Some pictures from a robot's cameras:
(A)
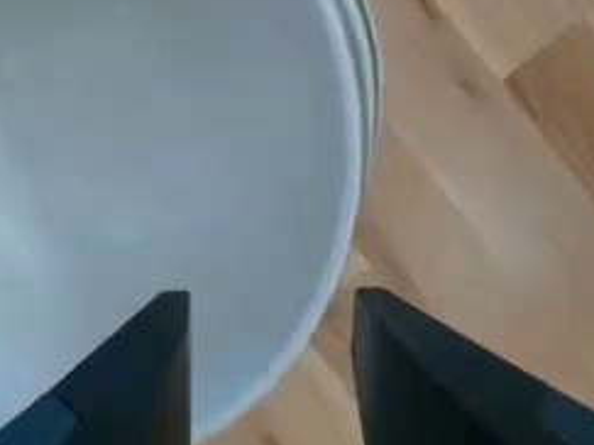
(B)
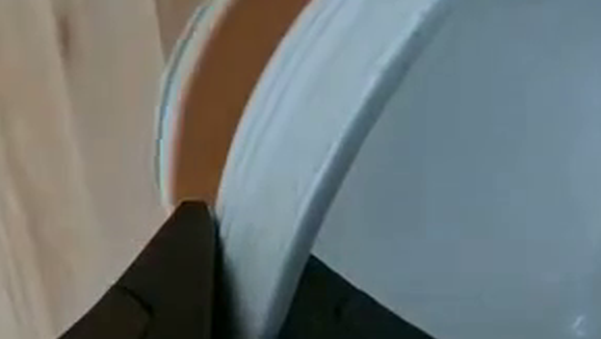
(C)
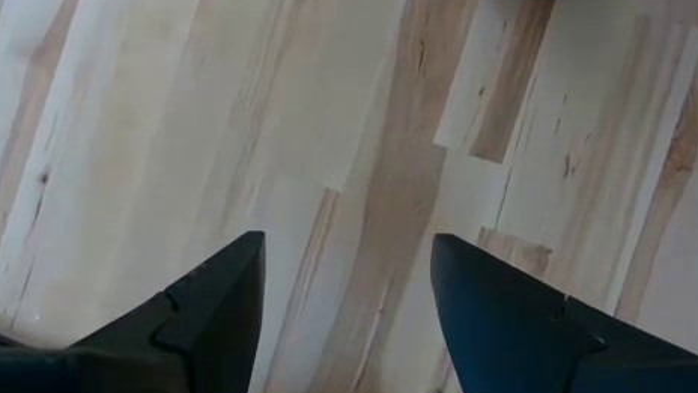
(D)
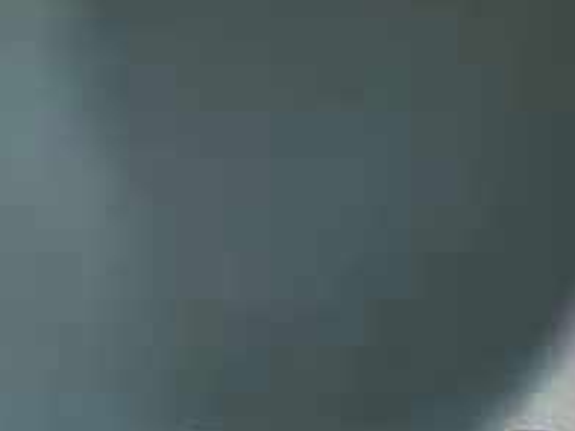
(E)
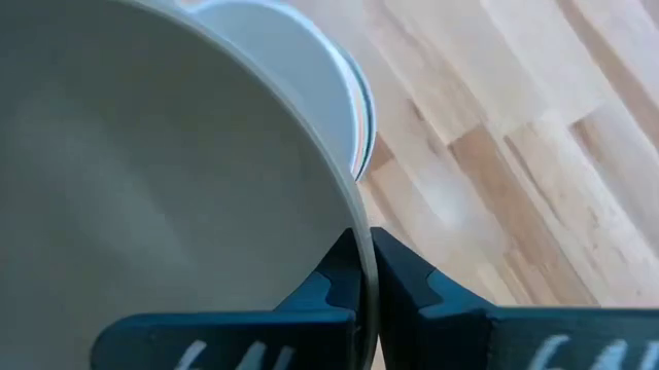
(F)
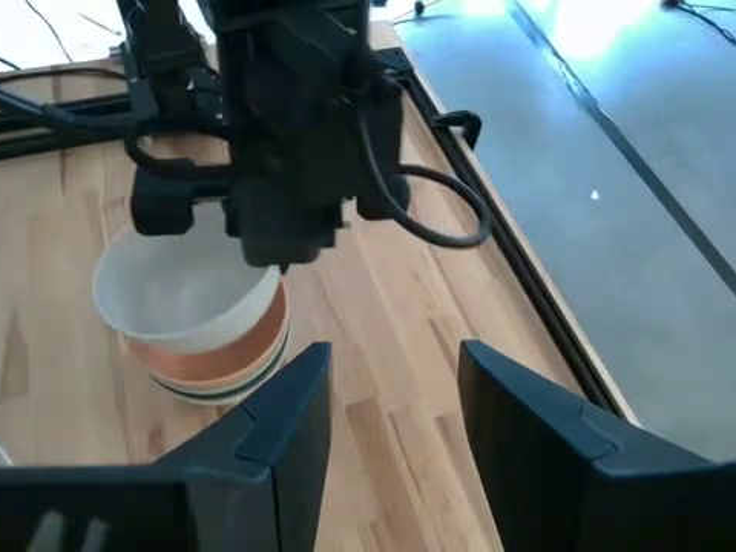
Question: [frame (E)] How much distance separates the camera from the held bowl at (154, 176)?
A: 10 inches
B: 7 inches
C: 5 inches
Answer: C

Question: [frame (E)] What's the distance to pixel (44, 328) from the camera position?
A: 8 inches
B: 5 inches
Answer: B

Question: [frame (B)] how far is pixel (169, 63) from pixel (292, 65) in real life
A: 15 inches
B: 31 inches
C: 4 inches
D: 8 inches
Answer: D

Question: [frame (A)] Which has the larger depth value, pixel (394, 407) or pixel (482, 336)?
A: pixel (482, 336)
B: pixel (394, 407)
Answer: A

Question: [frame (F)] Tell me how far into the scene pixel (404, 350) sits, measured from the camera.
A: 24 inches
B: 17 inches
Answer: A

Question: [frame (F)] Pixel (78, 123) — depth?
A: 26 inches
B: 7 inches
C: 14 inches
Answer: A

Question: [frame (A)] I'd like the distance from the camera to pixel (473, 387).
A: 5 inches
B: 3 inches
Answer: B

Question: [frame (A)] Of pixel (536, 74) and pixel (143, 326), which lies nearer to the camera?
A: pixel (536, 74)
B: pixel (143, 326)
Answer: B

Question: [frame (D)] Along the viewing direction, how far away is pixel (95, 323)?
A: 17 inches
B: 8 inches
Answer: B

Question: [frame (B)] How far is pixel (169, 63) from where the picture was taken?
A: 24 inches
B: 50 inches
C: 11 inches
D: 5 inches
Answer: C

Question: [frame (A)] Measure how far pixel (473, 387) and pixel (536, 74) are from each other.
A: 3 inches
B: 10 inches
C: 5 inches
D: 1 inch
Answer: B

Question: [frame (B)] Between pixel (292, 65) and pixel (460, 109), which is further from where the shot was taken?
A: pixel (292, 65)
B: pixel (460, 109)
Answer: B

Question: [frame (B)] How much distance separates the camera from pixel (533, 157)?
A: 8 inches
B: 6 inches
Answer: B

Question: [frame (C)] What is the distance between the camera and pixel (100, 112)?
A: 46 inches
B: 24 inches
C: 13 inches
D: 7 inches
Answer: C

